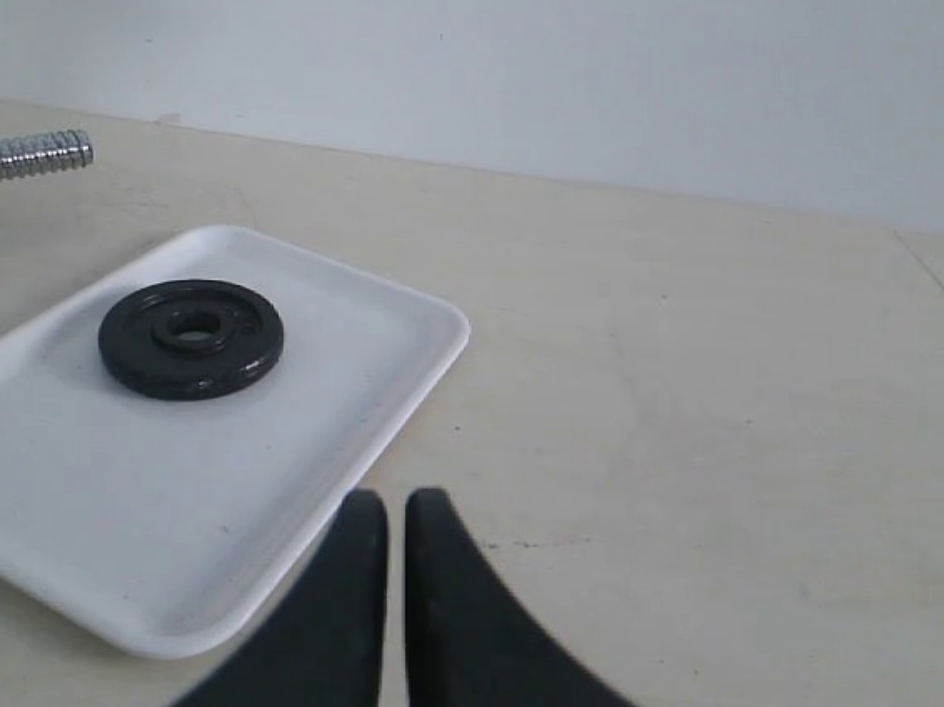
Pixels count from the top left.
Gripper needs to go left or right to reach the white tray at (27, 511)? left
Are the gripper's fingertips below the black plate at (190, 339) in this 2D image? yes
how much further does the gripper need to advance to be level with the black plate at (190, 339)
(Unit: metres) 0.308 m
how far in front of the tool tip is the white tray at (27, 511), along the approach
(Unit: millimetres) 188 mm
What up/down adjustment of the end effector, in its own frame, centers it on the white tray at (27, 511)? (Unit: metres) 0.116 m down
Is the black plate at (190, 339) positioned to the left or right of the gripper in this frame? left
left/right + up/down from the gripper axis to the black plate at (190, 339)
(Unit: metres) 0.111 m to the left; 0.088 m down
